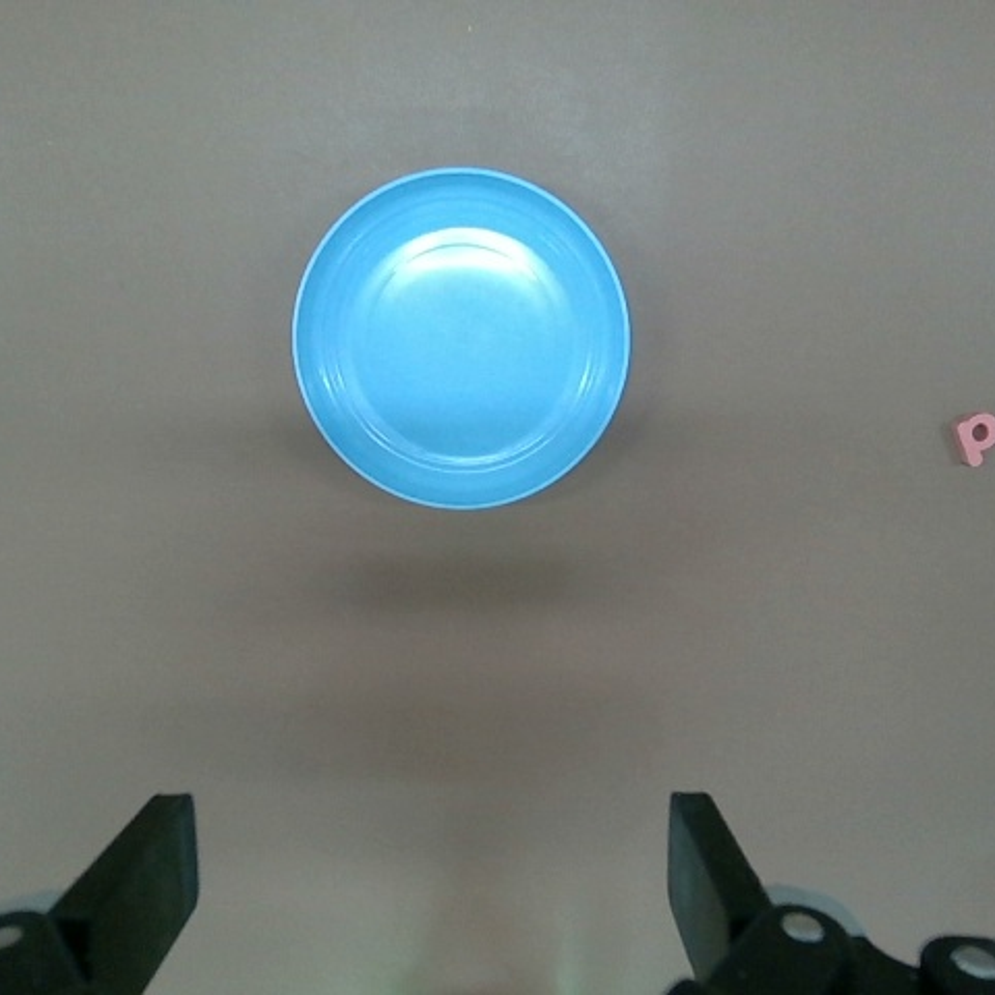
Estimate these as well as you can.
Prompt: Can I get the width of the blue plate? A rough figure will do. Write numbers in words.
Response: One hundred ninety-seven millimetres.

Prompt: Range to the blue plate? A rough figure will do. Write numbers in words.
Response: Four hundred eighty-seven millimetres.

